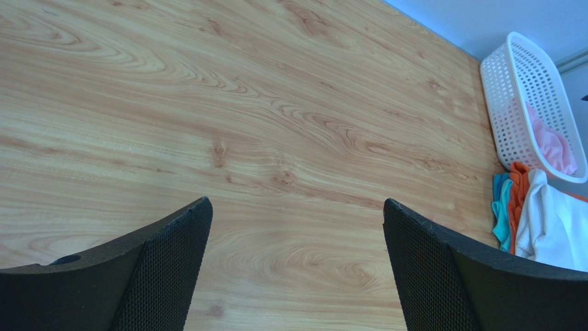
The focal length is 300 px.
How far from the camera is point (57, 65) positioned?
0.297 meters

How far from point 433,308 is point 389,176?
40.5 centimetres

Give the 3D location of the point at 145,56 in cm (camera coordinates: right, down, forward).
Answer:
(-17.7, -12.9, 34.3)

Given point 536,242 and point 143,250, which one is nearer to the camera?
point 143,250

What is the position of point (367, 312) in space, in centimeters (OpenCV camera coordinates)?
(9.2, 19.1, 39.2)

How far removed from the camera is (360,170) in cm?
45.7

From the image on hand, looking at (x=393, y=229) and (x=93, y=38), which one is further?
(x=93, y=38)

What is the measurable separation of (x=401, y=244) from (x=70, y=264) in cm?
11.1

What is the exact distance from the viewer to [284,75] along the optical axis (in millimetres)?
436

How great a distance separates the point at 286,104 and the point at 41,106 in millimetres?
272

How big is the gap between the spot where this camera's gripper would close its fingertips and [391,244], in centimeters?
4.8

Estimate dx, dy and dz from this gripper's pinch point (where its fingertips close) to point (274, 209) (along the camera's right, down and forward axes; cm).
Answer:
(-2.9, 3.1, 21.9)

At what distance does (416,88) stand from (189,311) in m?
0.545

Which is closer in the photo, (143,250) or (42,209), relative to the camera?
(143,250)

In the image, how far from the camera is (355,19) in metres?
0.556

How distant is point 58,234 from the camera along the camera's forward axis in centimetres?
26.1

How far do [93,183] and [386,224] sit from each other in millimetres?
278

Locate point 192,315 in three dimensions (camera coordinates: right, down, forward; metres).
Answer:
(-0.105, 0.146, 0.294)

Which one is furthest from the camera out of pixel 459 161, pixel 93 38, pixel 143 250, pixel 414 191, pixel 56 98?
pixel 459 161

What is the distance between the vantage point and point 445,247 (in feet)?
0.287

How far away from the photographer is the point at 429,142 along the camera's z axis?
0.562 meters

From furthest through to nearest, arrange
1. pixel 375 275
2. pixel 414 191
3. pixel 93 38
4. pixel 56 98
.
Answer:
1. pixel 414 191
2. pixel 375 275
3. pixel 93 38
4. pixel 56 98

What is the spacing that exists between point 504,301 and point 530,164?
0.685 meters

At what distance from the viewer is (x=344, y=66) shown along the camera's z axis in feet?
1.658

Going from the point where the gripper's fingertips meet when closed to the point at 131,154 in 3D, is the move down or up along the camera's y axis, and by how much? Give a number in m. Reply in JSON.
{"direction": "up", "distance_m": 0.034}

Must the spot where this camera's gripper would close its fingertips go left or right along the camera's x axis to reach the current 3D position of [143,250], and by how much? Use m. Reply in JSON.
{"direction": "left", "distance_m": 0.044}

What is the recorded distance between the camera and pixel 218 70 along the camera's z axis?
0.386 meters
